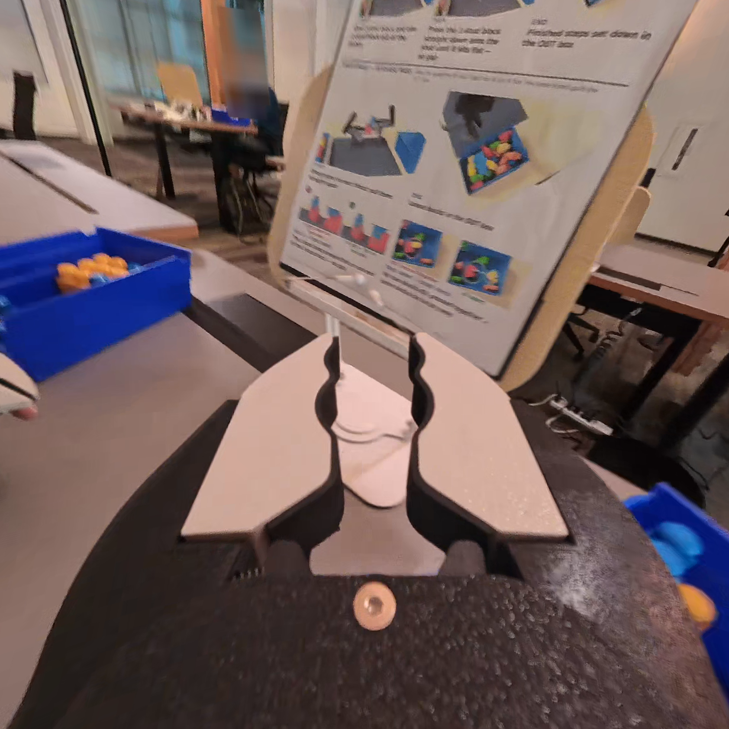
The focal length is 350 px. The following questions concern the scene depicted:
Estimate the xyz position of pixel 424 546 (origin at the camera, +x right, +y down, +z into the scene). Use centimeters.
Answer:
(5.9, 17.7, 33.6)

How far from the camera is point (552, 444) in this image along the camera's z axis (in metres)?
0.080

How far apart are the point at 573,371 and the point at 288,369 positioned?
222.3 cm

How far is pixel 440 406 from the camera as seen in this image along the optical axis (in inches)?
3.59

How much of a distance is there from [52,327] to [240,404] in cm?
49.9

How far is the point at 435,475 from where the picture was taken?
0.240 feet

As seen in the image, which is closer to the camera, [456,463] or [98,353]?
[456,463]

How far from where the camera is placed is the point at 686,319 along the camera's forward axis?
3.887 feet

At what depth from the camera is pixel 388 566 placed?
31.8cm

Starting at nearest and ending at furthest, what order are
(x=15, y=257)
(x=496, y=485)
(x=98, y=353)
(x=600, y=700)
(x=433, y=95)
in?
(x=600, y=700) < (x=496, y=485) < (x=433, y=95) < (x=98, y=353) < (x=15, y=257)

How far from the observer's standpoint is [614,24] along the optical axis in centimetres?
21.6

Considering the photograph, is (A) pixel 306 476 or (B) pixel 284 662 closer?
(B) pixel 284 662

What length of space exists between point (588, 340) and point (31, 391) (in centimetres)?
267.0

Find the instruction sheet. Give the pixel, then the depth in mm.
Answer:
[467,162], 278 mm

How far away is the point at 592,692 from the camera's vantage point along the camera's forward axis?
4.1cm

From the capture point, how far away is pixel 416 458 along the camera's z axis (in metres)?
0.077

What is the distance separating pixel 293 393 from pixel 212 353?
1.650ft

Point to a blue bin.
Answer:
(107, 305)

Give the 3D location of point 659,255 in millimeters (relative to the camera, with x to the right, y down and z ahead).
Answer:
(1387, -509, 1591)
